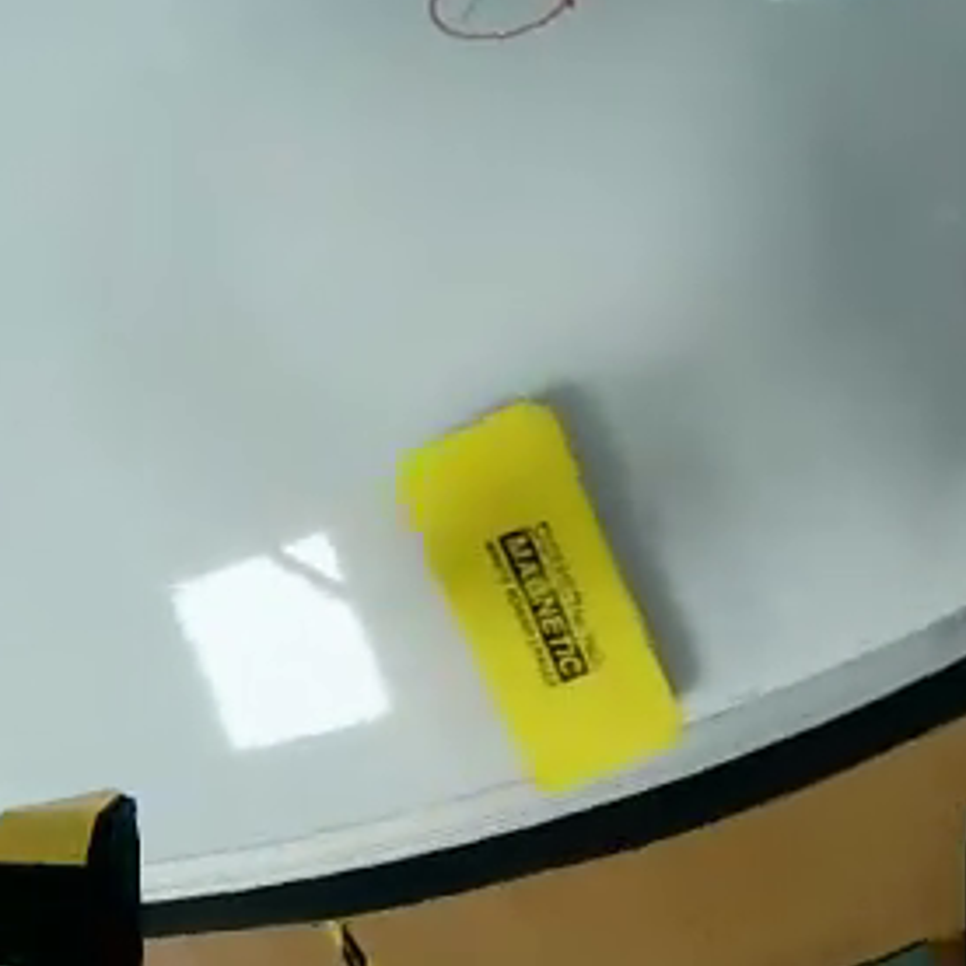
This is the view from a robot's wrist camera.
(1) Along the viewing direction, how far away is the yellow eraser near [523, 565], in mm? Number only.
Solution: 203
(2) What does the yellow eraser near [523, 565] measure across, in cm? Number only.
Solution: 4.5
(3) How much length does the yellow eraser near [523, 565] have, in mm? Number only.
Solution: 108
